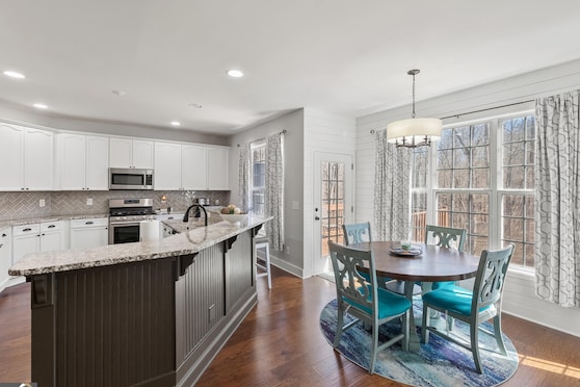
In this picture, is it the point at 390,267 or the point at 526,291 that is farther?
the point at 526,291

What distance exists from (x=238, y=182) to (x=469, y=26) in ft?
16.7

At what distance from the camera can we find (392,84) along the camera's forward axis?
11.1 feet

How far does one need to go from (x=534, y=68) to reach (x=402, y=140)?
5.29 feet

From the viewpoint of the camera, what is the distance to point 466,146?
3.57 meters

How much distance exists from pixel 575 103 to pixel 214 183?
610cm

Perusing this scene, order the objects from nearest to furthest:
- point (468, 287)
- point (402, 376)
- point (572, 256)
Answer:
1. point (402, 376)
2. point (572, 256)
3. point (468, 287)

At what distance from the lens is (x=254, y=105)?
4329mm

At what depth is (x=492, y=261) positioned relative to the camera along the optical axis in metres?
2.08

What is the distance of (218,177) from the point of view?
6713 mm

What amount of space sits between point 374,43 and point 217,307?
2.74m

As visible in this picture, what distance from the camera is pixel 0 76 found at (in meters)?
3.29

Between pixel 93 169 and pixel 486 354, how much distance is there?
6291mm

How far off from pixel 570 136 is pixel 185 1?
3.57 meters

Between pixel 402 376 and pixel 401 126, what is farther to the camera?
pixel 401 126

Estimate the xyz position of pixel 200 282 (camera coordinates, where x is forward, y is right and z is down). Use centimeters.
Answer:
(234, -71, 71)

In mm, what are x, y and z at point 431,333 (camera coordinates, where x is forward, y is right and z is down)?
(2766, 1394, 1363)

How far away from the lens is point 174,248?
1.86 metres

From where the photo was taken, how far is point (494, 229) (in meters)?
3.32

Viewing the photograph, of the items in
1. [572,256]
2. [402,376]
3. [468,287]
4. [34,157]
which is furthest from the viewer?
[34,157]

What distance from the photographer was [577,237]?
2.58 metres

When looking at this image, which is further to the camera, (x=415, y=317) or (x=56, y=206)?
(x=56, y=206)

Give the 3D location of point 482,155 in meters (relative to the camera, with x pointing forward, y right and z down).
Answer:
(3.43, 2.43, -0.48)
